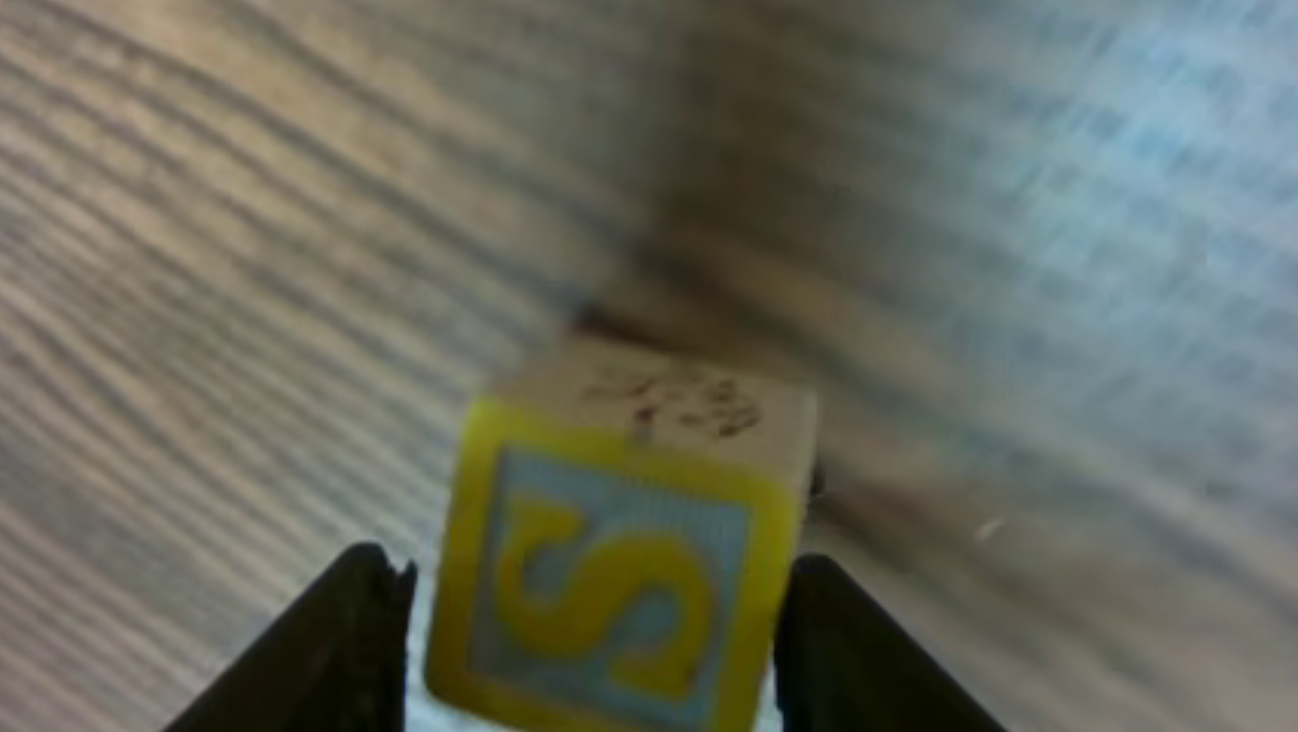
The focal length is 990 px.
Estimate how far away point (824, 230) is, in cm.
10.8
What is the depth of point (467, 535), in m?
0.085
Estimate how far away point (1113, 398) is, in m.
0.103
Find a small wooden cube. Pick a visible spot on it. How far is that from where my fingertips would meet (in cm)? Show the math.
Where the fingertips would meet: at (610, 603), depth ≈ 9.5 cm
Small wooden cube: at (638, 452), depth ≈ 8.3 cm
Forward = object depth - fingertip depth = 8.3 - 9.5 = -1.2 cm
Right of the fingertips ≈ 0.2 cm
Down from the fingertips ≈ -1.7 cm
Total distance = √(forward² + right² + down²) = √((-1.2)² + 0.2² + (-1.7)²) = 2.1 cm
